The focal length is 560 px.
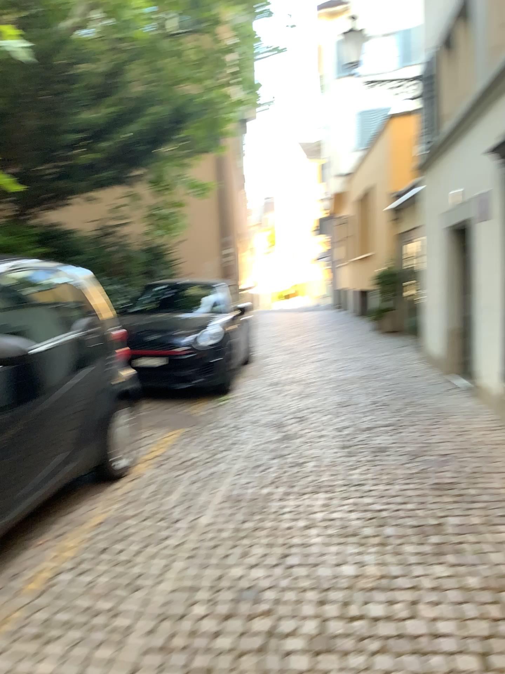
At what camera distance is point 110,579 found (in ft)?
8.58

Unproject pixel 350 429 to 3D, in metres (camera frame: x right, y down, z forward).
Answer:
(0.86, 0.87, 4.92)

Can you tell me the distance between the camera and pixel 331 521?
3.08 m

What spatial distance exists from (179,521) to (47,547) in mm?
715

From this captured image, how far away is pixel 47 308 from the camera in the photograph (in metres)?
3.63

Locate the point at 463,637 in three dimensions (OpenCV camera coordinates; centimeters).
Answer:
(78, 113, 205)

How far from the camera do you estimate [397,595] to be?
2320mm

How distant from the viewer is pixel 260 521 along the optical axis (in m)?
3.15

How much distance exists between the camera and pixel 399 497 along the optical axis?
3.34 m

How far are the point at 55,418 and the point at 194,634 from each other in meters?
1.46

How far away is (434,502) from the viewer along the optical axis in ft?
10.6

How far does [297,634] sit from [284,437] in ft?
8.87

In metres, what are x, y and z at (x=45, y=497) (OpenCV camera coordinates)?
(-1.23, 1.00, 3.34)

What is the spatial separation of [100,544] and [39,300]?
1.59 meters

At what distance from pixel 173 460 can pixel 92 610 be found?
1970 mm

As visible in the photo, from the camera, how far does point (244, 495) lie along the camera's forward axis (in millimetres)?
3562

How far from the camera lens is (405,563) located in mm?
2564
